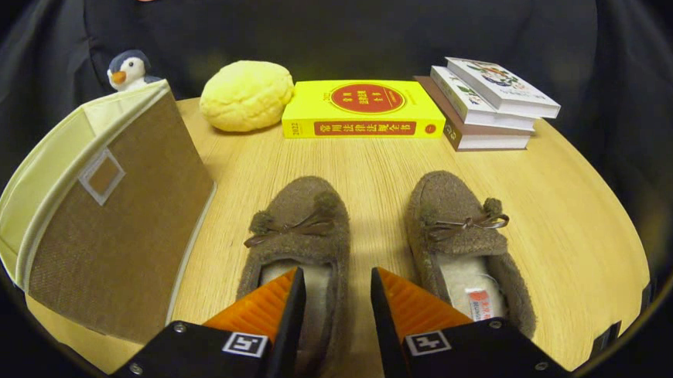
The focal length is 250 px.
1. Can you tell how far the yellow book seen at (x=363, y=108) is from the camera? [cm]
39.9 cm
2. Can you tell how far pixel (x=174, y=118) is from the camera? [cm]
21.6 cm
3. Can you tell how far the yellow bread-shaped cushion seen at (x=247, y=96) is from the camera? [cm]
35.0 cm
4. Can you tell how far pixel (x=215, y=232) is from the camera? [cm]
26.6 cm
5. Can you tell how far pixel (x=247, y=304) is from the camera? [cm]
10.4 cm
6. Can you tell how far pixel (x=392, y=352) is from the camera? [cm]
7.1 cm
